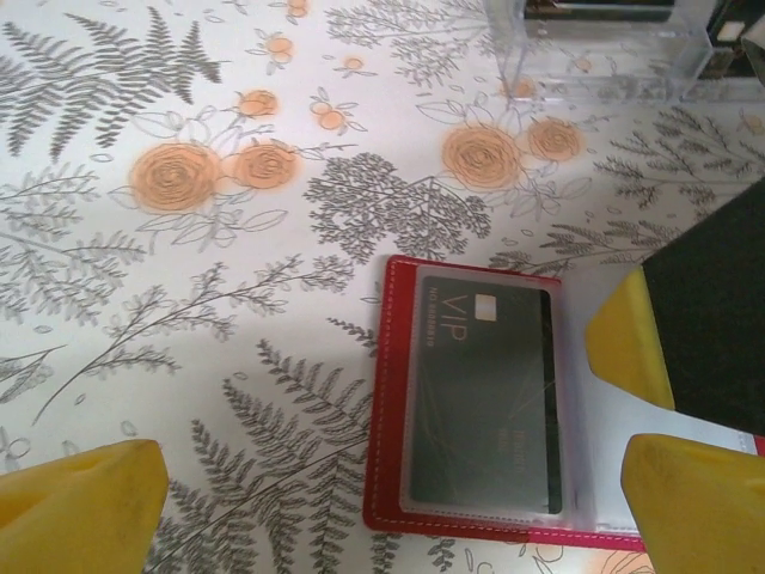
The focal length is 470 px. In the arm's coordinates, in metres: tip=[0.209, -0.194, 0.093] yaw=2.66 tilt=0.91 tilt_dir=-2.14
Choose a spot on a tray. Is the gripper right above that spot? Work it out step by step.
Tray: pixel (598, 60)
Going straight down, the gripper lands at: (371, 482)
Gap right in the picture ≈ 0.131 m
Gap up in the picture ≈ 0.226 m
Picture right, in the arm's axes = (cos(yaw), sin(yaw)) = (cos(2.66), sin(2.66)) = (-0.886, 0.463)
Picture up, in the arm's axes = (-sin(yaw), cos(yaw)) = (-0.463, -0.886)
Move = gap right × picture right + gap up × picture up = 0.131 × (-0.886, 0.463) + 0.226 × (-0.463, -0.886) = (-0.221, -0.140) m
Goal = tip + move = (0.209, -0.194) + (-0.221, -0.140) = (-0.012, -0.334) m
Length of the move = √((-0.221)² + (-0.140)²) = 0.262 m
Lined up (within 0.02 m)? 0.262 ≥ 0.02, so no
